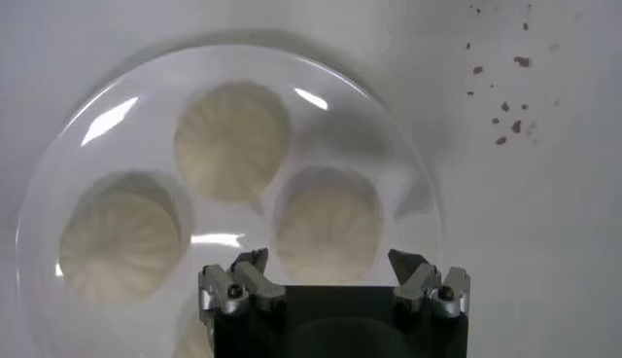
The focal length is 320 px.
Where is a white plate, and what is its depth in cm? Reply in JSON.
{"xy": [113, 143], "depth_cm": 23.6}
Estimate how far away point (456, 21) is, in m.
0.269
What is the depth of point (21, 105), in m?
0.247
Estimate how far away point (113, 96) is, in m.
0.227
